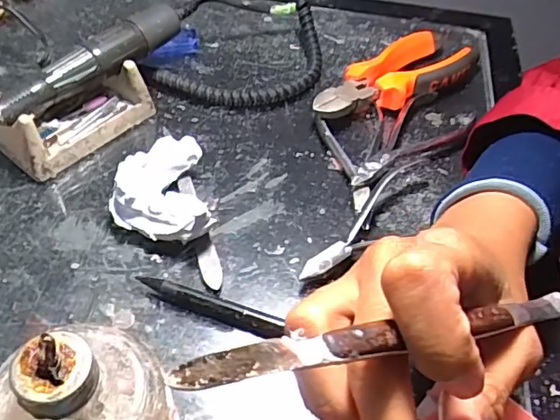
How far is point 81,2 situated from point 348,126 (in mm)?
290

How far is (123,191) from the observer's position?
1.043 ft

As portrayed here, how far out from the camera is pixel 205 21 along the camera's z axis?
19.44 inches

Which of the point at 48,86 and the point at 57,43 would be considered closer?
the point at 48,86

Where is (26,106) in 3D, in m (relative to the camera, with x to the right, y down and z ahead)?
(-0.159, -0.065, 0.344)

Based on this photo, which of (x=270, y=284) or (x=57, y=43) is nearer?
(x=270, y=284)

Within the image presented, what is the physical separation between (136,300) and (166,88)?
0.606 feet

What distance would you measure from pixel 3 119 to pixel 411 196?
0.265 meters

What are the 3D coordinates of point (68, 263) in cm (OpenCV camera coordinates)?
(-12.4, 3.1, 32.1)

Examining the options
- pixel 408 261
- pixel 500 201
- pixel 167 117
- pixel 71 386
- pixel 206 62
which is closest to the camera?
pixel 408 261

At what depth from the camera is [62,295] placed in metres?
0.307

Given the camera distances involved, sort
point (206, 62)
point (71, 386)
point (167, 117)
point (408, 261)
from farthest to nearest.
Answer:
point (206, 62) → point (167, 117) → point (71, 386) → point (408, 261)

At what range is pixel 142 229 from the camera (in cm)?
32.2

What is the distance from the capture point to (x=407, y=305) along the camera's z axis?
0.467 ft

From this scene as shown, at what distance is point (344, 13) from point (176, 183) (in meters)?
0.261

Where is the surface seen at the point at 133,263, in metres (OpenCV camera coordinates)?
(-0.087, 0.032, 0.323)

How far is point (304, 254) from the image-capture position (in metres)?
0.333

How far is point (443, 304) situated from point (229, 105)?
30.2 centimetres

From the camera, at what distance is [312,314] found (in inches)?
6.65

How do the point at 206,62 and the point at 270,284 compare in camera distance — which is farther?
the point at 206,62

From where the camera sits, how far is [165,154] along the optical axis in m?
0.354

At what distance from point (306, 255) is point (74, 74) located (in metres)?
0.192

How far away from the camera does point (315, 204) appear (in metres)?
0.359
